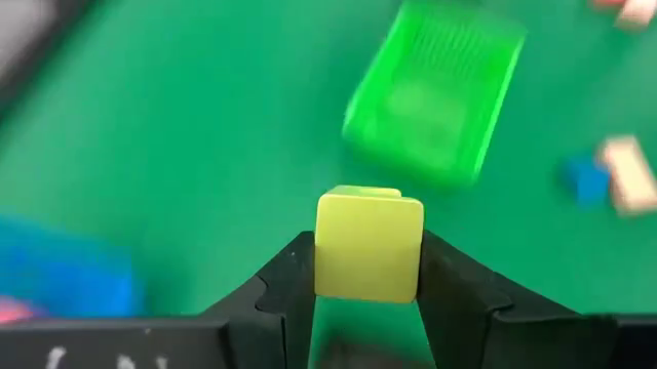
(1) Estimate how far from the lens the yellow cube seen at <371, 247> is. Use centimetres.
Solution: 9.2 cm
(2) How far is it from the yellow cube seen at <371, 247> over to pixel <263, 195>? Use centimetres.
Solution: 21.4 cm
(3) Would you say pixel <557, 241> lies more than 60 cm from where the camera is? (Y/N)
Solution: N
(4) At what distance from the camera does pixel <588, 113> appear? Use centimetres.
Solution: 33.5 cm
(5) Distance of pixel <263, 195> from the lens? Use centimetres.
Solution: 29.4 cm
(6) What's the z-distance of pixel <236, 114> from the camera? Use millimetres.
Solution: 323 mm
